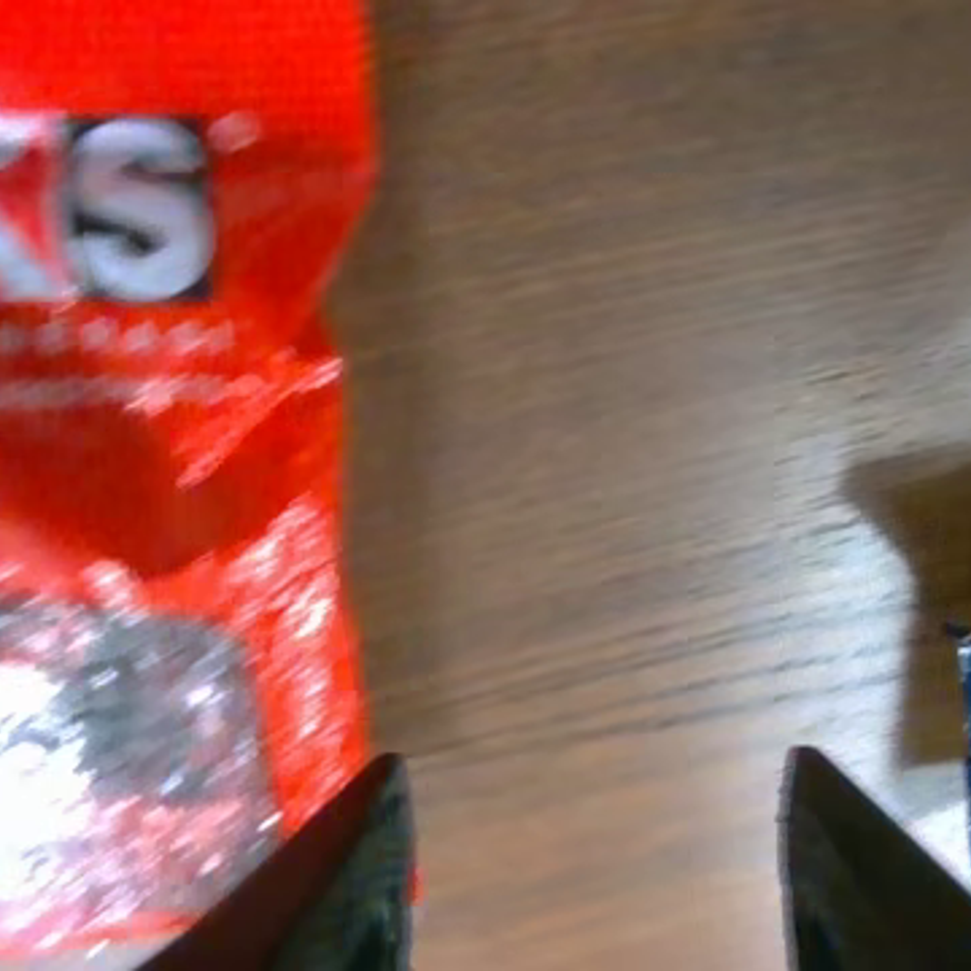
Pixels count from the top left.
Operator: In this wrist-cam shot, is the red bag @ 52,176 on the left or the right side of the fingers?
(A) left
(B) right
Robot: (A) left
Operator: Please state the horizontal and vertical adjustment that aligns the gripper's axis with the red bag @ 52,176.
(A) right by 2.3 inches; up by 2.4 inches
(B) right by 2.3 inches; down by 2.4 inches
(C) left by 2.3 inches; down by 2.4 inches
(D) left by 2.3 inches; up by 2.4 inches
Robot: (D) left by 2.3 inches; up by 2.4 inches
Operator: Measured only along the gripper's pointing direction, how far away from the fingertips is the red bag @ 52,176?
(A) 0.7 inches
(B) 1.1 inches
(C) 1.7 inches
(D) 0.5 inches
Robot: (B) 1.1 inches
